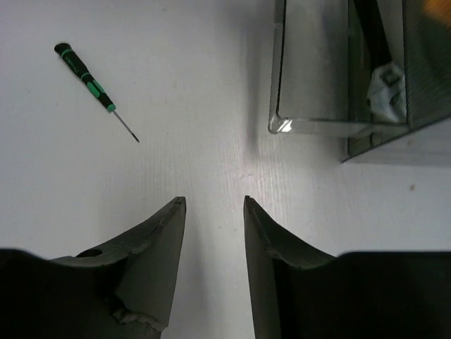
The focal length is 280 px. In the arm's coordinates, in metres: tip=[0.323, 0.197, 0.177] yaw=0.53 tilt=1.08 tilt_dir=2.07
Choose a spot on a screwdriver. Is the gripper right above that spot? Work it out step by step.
Screwdriver: pixel (63, 49)
Going straight down, the gripper lands at: (210, 215)
Error right in the image ≈ -0.176 m
Error up in the image ≈ 0.189 m
Image right, in the arm's axes = (cos(yaw), sin(yaw)) = (cos(0.53), sin(0.53)) = (0.863, 0.506)
Image up, in the arm's axes = (-sin(yaw), cos(yaw)) = (-0.506, 0.863)
Move = error right × image right + error up × image up = -0.176 × (0.863, 0.506) + 0.189 × (-0.506, 0.863) = (-0.248, 0.074) m
Goal = tip + move = (0.323, 0.197) + (-0.248, 0.074) = (0.075, 0.271) m
Distance to move = √((-0.248)² + 0.074²) = 0.259 m
Lined up (within 0.02 m)? 0.259 ≥ 0.02, so no
